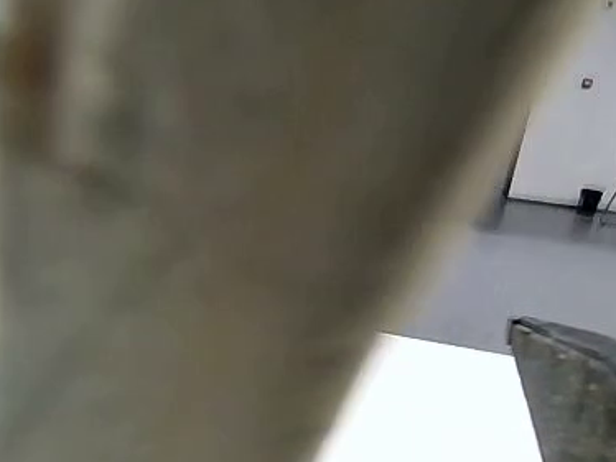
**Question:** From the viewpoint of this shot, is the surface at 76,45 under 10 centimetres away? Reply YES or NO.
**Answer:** YES

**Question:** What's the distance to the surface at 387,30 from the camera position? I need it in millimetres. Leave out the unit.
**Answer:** 43

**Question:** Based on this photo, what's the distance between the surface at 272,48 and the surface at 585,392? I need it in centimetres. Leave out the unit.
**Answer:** 6.5

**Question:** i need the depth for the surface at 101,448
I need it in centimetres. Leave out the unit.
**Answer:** 5.4

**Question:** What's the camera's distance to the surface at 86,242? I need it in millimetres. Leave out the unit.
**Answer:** 51

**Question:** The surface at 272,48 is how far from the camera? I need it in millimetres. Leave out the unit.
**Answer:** 44

